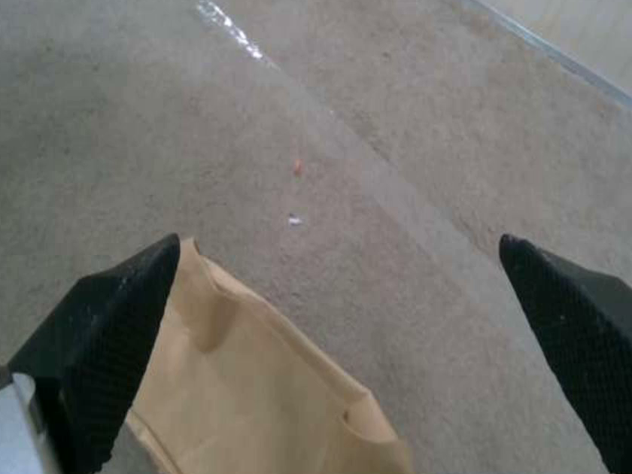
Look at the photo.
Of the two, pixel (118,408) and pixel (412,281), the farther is pixel (412,281).
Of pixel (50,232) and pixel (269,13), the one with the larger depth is pixel (269,13).
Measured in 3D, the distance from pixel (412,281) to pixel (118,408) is 28.5 cm.
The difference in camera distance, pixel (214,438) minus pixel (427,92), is -26.7 cm.
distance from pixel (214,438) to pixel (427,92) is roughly 41.2 cm
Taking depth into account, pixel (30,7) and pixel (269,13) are 29.0 cm apart.
